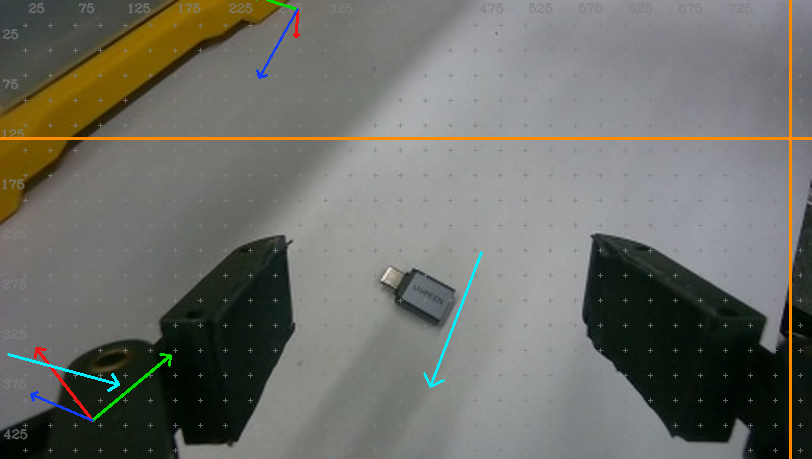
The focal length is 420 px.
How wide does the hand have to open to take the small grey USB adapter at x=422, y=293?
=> 14 mm.
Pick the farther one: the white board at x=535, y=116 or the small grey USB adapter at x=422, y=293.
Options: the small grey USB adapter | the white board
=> the white board
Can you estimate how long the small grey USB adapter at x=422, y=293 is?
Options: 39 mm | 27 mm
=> 27 mm
